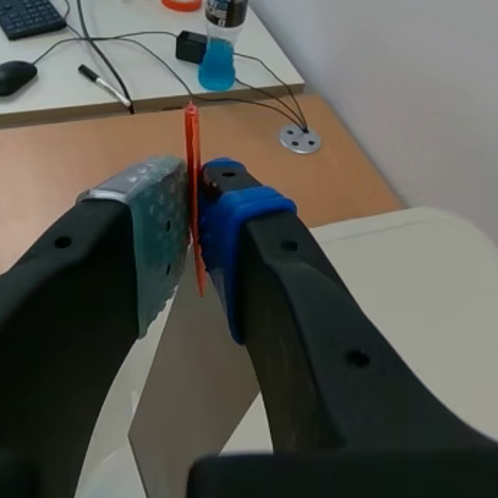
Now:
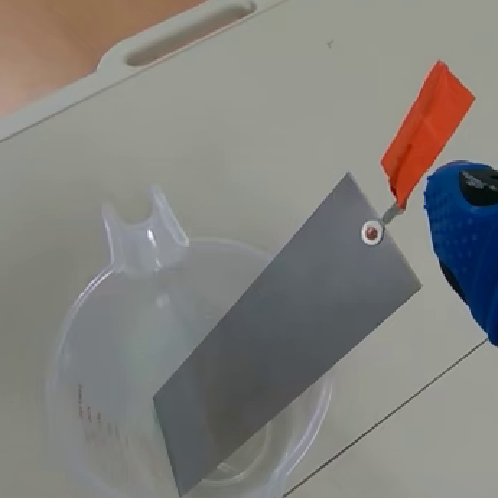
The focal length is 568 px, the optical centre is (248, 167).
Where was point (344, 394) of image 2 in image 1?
out of view
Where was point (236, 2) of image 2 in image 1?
hidden
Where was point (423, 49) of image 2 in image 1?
[390, 319]
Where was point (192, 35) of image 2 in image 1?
hidden
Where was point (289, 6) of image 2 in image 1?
hidden
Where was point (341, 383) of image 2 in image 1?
out of view
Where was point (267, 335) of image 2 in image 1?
out of view
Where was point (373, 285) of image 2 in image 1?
out of view
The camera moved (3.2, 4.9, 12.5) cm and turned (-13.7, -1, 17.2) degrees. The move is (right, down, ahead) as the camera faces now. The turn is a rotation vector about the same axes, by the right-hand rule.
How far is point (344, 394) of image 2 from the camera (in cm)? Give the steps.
In image 1: out of view, so can't triangulate
Estimated depth ≈ 25.8 cm
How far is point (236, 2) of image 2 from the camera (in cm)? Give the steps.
In image 1: hidden, so can't triangulate
Estimated depth ≈ 42.1 cm
